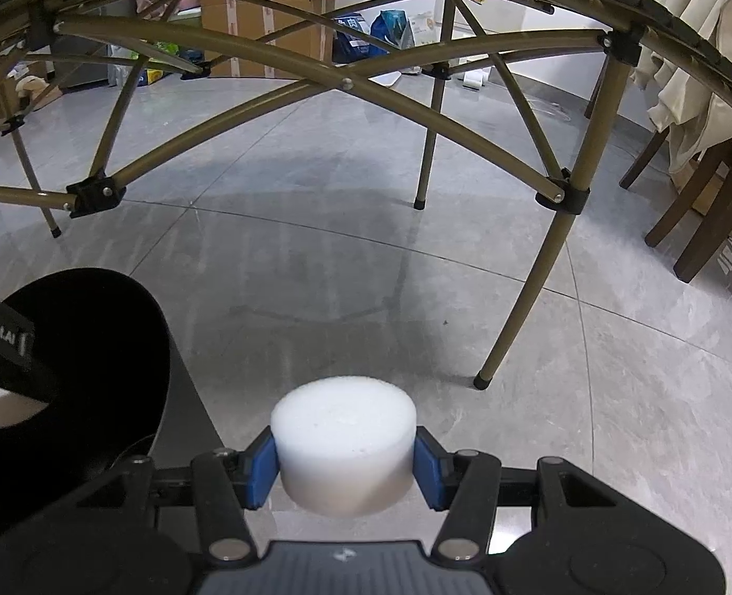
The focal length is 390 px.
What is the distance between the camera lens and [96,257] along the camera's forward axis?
0.629 metres

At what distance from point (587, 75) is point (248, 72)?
1659 millimetres

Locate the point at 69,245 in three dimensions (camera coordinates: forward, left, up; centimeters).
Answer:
(65.3, 62.9, 13.4)

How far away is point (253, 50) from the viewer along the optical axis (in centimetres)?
18.9

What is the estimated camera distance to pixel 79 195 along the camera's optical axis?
0.237 meters

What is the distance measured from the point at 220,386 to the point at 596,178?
1250 mm

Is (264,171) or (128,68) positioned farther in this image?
(128,68)

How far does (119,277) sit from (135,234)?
1.787ft

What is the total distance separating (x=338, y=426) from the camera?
11.7 cm

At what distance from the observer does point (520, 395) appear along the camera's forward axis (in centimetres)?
51.5

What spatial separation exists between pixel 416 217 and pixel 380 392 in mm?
676

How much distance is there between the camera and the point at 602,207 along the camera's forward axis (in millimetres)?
957

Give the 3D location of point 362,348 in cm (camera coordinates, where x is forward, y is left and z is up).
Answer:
(54.5, 0.5, -7.1)

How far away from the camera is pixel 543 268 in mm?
357

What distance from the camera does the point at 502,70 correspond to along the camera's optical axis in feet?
1.209

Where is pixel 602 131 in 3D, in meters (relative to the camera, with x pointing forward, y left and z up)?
(0.248, -0.188, 0.137)

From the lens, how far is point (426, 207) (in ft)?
2.634

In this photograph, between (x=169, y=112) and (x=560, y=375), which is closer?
(x=560, y=375)

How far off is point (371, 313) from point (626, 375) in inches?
18.10

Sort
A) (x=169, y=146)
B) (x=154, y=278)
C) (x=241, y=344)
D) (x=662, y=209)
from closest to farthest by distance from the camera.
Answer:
(x=169, y=146), (x=241, y=344), (x=154, y=278), (x=662, y=209)

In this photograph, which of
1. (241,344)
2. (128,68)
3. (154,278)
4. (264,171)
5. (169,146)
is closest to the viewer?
(169,146)

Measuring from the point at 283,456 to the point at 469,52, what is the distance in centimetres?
25.5

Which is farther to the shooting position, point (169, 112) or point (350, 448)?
point (169, 112)
